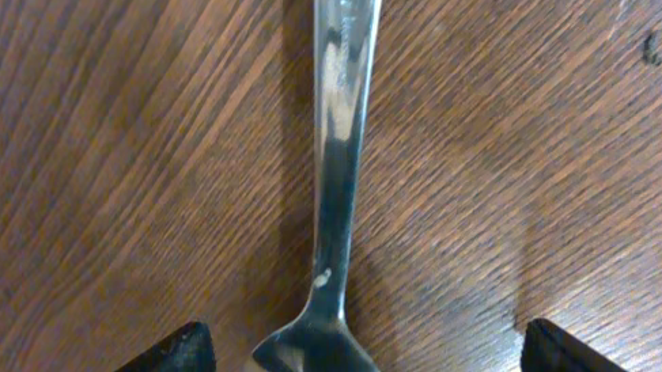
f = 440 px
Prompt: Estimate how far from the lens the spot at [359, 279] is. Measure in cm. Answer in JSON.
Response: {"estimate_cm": 10.7}

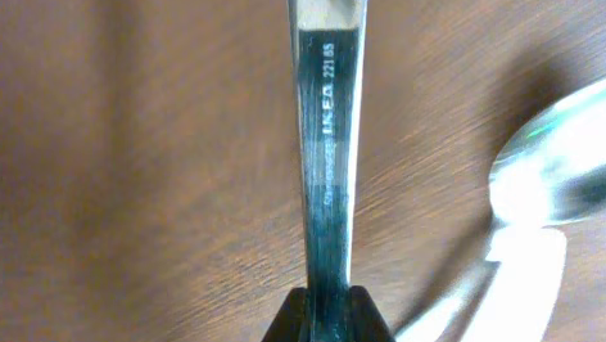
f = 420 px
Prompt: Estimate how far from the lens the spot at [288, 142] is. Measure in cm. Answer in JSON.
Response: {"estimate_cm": 15.7}

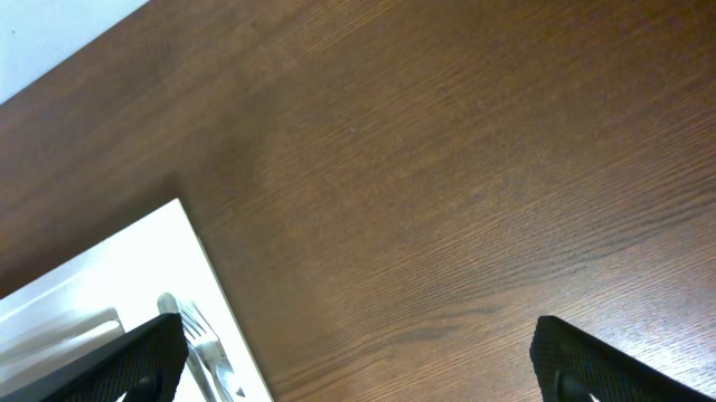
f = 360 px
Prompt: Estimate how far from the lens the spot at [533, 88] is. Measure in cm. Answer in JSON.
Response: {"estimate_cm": 30.1}

